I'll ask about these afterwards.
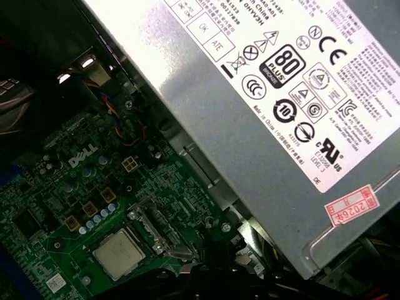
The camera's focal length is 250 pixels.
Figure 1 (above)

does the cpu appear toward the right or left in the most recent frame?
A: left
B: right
A
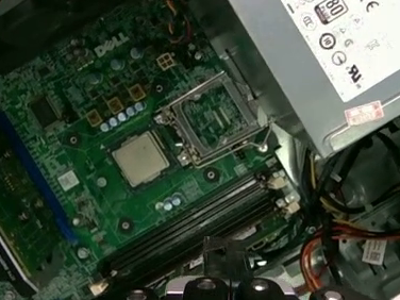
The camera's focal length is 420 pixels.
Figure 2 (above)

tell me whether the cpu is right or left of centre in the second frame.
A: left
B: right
A
